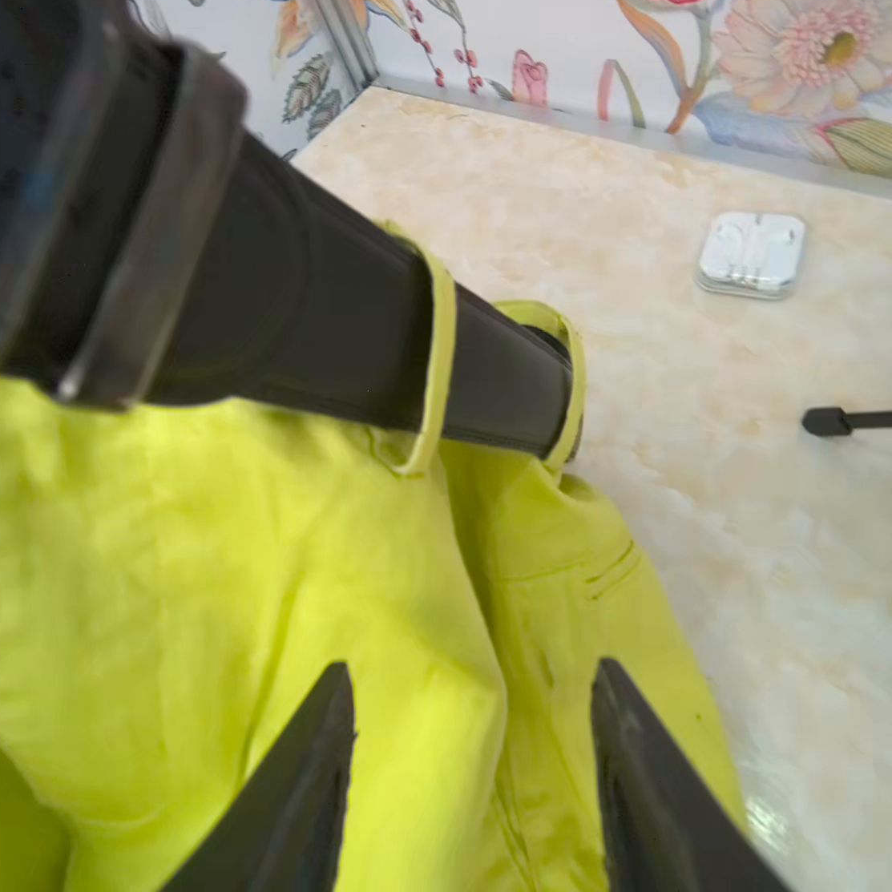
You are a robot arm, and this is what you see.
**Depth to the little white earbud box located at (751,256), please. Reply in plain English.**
It's roughly 0.350 m from the lens.

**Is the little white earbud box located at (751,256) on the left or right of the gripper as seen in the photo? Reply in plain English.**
Right, judging by the image.

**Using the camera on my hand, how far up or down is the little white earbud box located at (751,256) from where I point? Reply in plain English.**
Roughly 0.005 m up.

